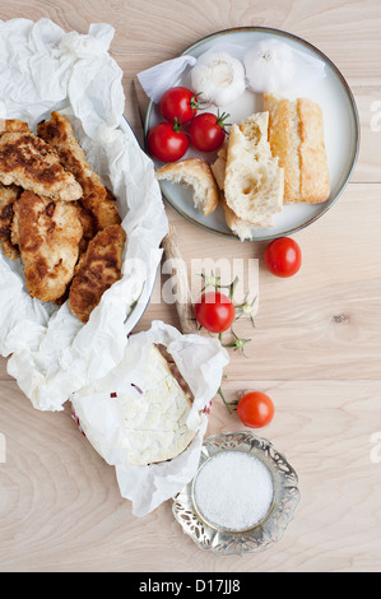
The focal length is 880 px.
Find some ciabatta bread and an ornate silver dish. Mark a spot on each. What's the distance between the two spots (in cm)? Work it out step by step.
Ciabatta bread: at (298, 148), depth ≈ 84.1 cm
Ornate silver dish: at (266, 524), depth ≈ 89.4 cm
Gap in the image plane ≈ 37.5 cm
Depth gap = 89.4 − 84.1 = 5.3 cm
Straight-line distance = √(gap in the image plane² + depth gap²) = √(37.5² + 5.3²) = 37.9 cm
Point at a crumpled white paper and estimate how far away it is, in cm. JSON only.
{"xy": [112, 423], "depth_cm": 85.8}
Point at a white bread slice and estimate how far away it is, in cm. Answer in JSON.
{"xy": [252, 171], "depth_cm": 84.0}
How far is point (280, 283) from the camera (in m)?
0.891
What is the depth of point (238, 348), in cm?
88.9
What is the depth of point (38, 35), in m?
0.815
